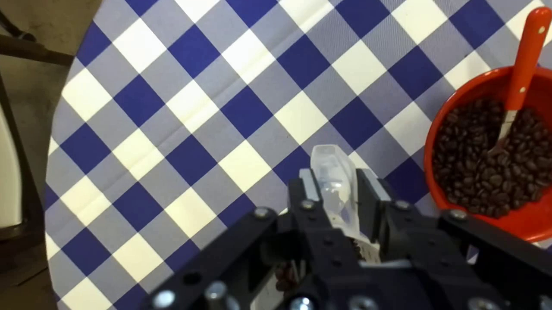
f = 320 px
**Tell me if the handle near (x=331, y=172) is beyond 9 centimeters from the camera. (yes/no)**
Yes.

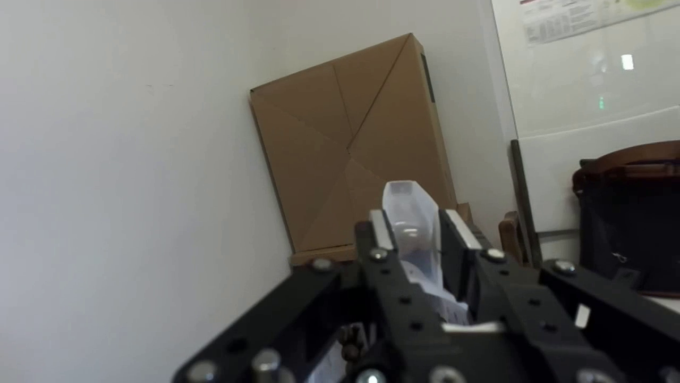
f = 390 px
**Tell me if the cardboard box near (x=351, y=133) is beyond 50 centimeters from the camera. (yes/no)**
Yes.

